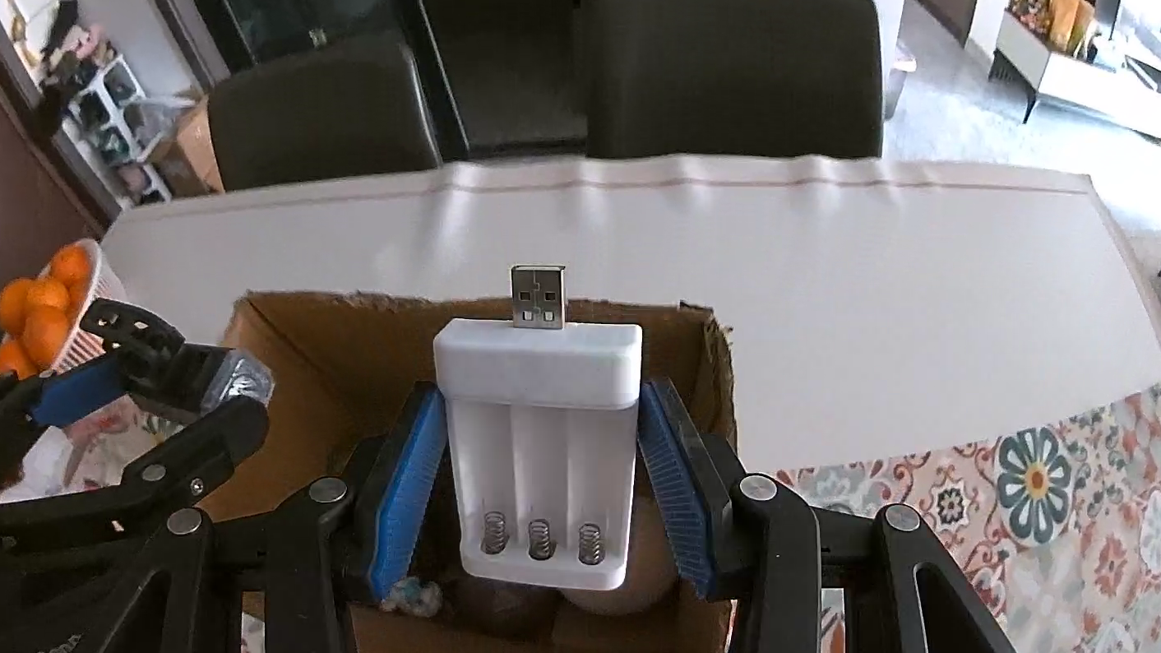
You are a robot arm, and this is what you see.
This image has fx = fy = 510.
Let's figure out how wide the white battery charger is. Roughly is fine.
=> 4 cm wide.
Not the pixel distance, the real one: how far is the cardboard box near column 347, row 362 from the white battery charger near column 538, row 391? Roughly is fine.
=> 20 cm
